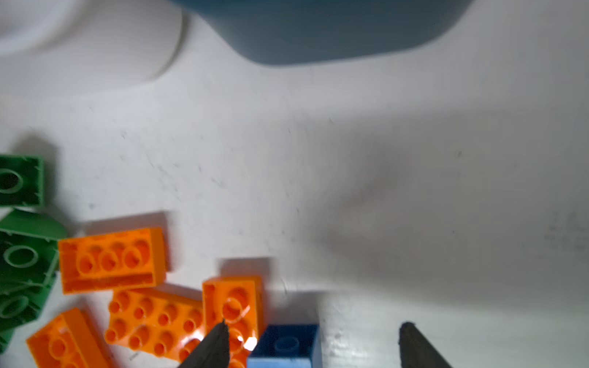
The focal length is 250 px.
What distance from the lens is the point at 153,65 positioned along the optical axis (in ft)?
0.504

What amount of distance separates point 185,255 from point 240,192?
0.052m

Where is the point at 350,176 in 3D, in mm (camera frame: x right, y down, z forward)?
(33, -4, 140)

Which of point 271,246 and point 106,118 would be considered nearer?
point 271,246

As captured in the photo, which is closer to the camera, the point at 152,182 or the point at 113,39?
the point at 113,39

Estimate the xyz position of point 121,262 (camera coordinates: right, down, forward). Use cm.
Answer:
(-10.6, 4.6, 15.9)

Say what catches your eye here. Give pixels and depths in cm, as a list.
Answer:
- orange brick (232, 301): 14.1 cm
- blue brick (285, 366): 10.8 cm

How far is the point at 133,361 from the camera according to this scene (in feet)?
0.543

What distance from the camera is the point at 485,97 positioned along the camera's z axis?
0.414 ft

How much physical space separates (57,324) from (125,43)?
0.549ft

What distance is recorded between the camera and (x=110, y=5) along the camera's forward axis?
0.110 meters

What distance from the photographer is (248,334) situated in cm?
13.8

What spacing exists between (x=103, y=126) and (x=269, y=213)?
0.415 feet

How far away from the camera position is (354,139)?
140 mm

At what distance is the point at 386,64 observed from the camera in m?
0.138

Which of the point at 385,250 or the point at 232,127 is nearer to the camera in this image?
the point at 385,250

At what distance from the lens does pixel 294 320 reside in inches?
5.62
